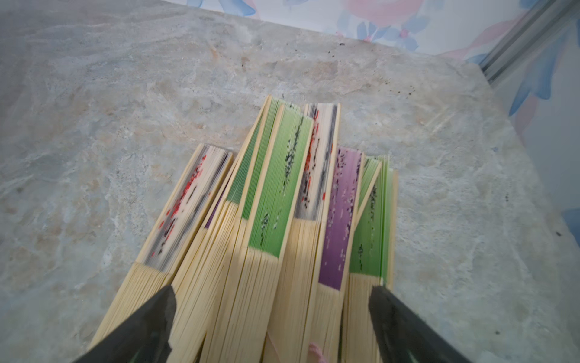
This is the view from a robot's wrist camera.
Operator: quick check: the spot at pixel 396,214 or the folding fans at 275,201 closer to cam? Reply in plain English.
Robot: The folding fans at 275,201, I think.
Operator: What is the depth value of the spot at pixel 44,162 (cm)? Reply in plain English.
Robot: 18.6 centimetres, roughly.
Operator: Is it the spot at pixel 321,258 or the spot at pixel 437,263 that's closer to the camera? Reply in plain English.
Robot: That would be the spot at pixel 321,258.
